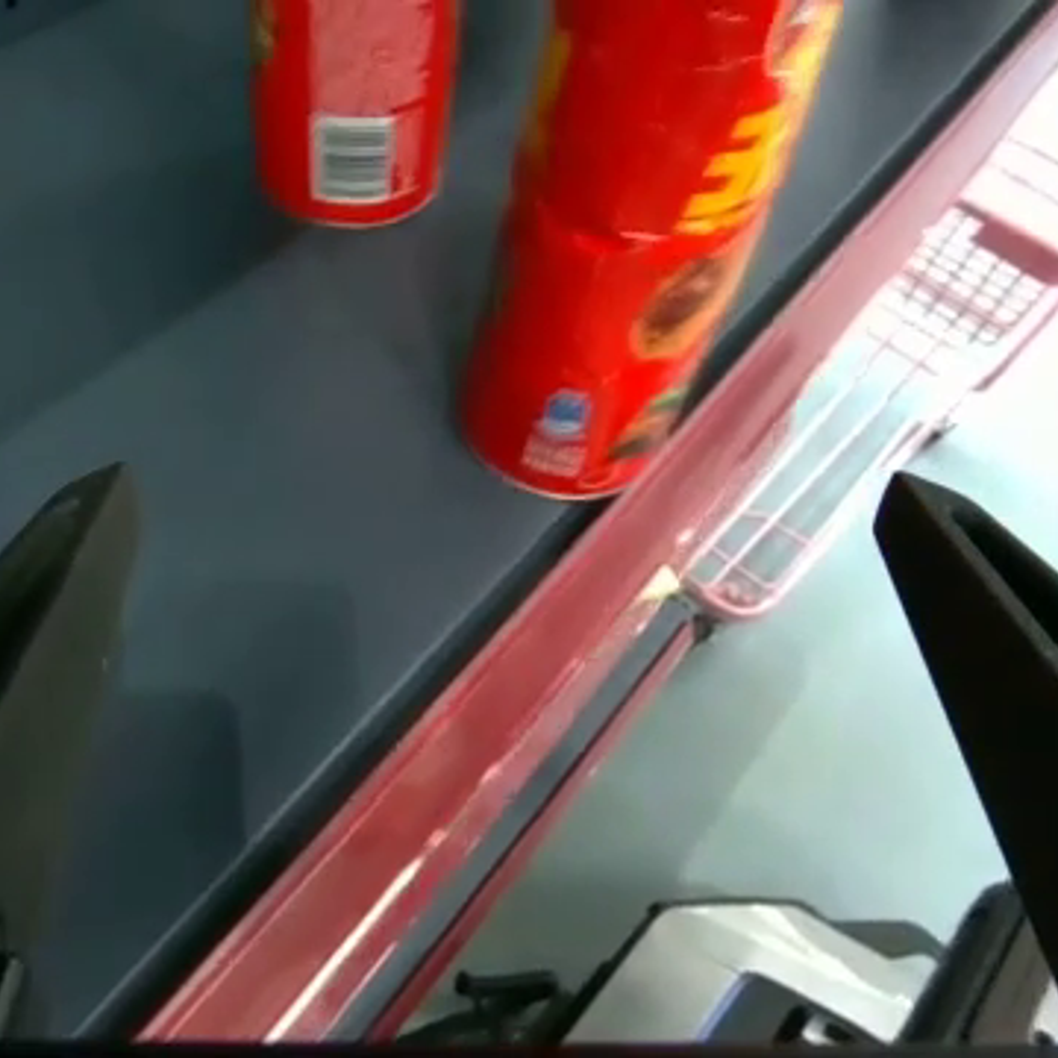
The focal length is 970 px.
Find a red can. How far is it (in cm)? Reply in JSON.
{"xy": [357, 57], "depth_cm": 28.6}
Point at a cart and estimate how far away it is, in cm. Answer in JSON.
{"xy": [1015, 268], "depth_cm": 74.1}
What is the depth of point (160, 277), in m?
0.319
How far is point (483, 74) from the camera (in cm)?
38.9
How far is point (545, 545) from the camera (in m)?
0.282
